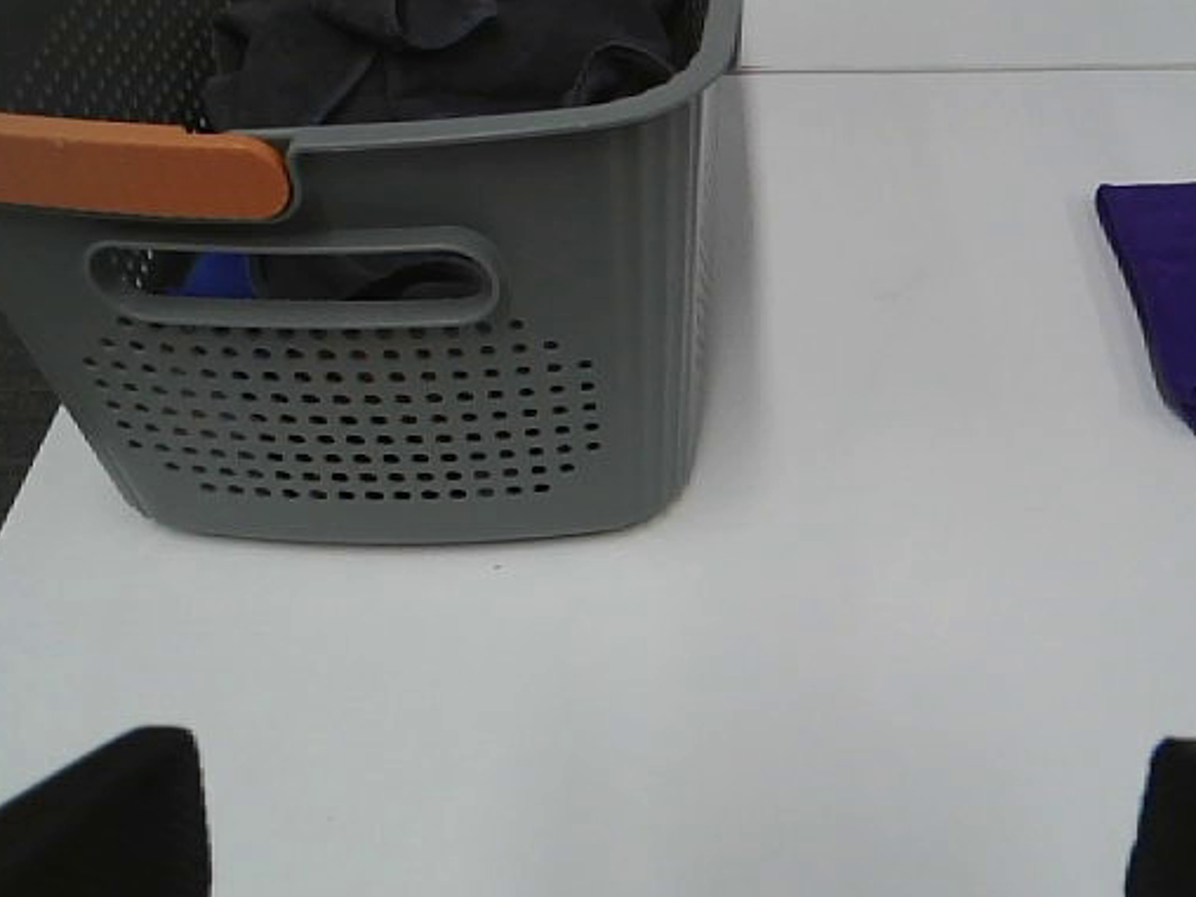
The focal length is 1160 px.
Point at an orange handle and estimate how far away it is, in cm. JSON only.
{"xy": [109, 161], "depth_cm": 31.2}
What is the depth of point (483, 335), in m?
0.374
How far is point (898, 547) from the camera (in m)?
0.459
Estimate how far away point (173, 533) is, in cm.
47.7
